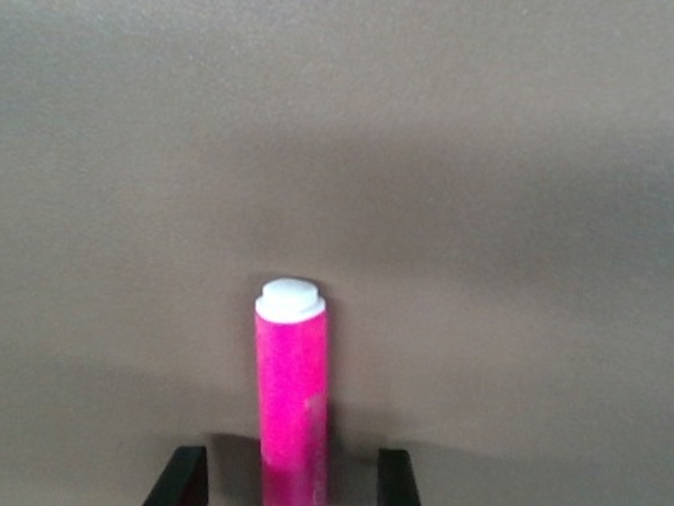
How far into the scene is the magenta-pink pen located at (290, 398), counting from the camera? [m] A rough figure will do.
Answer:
0.14
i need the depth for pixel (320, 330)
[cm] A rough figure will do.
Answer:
14
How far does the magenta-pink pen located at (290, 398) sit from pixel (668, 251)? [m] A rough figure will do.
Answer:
0.09
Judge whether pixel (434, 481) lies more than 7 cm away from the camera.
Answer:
Yep.
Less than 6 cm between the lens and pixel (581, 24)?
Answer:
Nope.
